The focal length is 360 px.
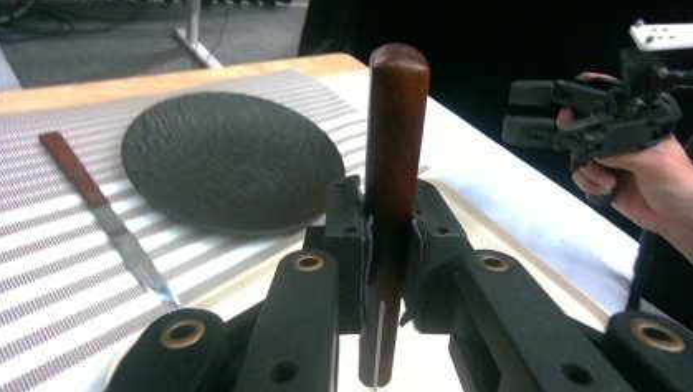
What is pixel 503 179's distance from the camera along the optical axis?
524 millimetres

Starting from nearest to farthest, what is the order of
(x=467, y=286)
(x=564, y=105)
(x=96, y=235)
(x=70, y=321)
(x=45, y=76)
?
(x=467, y=286), (x=70, y=321), (x=96, y=235), (x=564, y=105), (x=45, y=76)

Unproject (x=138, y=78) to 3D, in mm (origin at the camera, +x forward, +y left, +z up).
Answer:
(459, 269, 151)

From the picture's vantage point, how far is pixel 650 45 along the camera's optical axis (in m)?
0.281

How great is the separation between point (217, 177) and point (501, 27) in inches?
33.17

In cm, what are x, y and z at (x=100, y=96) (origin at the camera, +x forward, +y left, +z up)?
(41.1, 28.5, 11.5)

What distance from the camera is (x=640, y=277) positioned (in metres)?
0.408

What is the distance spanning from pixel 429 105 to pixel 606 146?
365 millimetres

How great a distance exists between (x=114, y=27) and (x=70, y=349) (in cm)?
194.7

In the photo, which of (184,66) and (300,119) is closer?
(300,119)

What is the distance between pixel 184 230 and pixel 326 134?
193 millimetres

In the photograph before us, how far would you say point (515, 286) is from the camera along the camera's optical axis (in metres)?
0.064

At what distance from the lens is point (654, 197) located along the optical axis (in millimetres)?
324

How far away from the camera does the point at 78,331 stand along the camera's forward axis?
0.732ft

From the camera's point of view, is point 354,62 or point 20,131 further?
point 354,62

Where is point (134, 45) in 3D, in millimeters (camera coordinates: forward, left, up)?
(1623, 966, 687)

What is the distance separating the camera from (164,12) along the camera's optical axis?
192.7cm

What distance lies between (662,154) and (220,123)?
41.8 centimetres

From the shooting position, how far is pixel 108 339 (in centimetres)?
22.5

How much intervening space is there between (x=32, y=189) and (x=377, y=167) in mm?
324

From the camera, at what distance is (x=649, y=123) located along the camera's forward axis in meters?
0.289

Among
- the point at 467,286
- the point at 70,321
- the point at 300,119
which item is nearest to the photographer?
the point at 467,286

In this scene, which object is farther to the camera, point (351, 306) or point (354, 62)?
point (354, 62)
